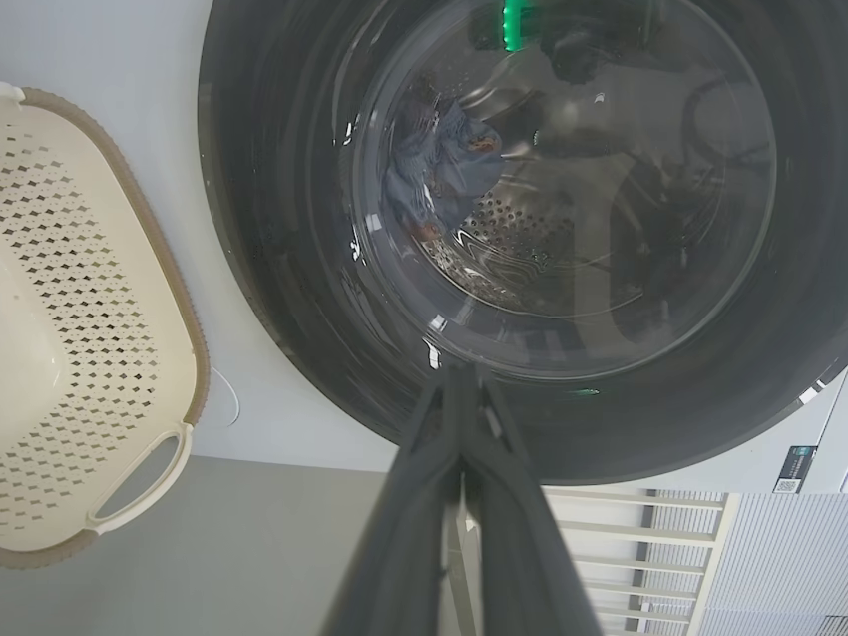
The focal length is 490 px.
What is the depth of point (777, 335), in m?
0.329
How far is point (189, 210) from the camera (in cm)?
38.5
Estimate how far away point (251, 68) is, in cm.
28.8
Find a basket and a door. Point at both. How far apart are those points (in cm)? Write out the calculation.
Basket: pixel (166, 271), depth ≈ 40.5 cm
Door: pixel (834, 242), depth ≈ 28.7 cm
Difference in the image plane ≈ 47.7 cm
Depth difference = 40.5 − 28.7 = 11.8 cm
Straight-line distance = √(difference in the image plane² + depth difference²) = √(47.7² + 11.8²) = 49.1 cm
